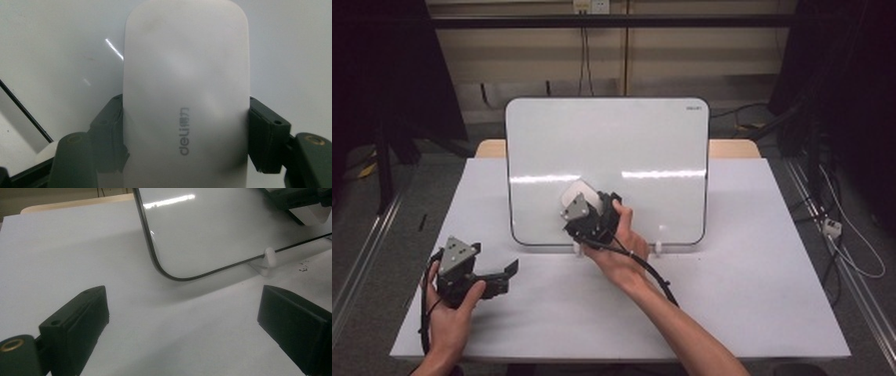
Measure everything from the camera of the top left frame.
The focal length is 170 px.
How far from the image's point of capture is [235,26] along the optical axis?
0.077 m

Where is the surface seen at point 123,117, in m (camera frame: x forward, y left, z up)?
(0.076, 0.018, -0.010)

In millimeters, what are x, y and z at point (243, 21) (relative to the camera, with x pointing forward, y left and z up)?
(78, -36, 33)

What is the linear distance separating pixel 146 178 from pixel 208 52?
2.46 inches

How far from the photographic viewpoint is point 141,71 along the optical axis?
75mm

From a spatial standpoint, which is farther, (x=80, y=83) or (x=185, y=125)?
(x=80, y=83)

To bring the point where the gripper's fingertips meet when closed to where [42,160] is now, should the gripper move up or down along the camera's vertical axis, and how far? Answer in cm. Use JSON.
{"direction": "down", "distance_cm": 3.3}

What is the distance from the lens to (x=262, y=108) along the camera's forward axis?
0.250 ft

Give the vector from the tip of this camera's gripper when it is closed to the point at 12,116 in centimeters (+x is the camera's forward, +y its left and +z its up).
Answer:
(1.8, 12.6, -1.1)

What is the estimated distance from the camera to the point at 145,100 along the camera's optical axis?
75mm

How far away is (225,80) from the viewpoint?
0.248 feet

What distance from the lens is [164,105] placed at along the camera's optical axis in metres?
0.074

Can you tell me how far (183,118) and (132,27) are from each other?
46 mm

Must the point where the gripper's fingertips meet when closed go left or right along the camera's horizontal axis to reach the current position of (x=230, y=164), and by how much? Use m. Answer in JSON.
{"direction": "right", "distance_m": 0.020}

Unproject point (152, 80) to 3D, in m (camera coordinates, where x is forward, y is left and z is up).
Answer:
(0.075, 0.006, 0.006)

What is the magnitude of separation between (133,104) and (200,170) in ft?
0.136

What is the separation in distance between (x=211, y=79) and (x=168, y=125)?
0.028 metres

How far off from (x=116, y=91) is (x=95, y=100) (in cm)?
1.5

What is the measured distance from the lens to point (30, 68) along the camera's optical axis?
4.38 inches

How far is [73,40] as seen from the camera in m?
0.110

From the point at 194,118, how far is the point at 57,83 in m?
0.093

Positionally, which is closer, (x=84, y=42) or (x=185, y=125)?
(x=185, y=125)

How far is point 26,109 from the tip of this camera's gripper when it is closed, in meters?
0.102

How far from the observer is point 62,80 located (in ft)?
0.364

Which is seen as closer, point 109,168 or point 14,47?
point 109,168
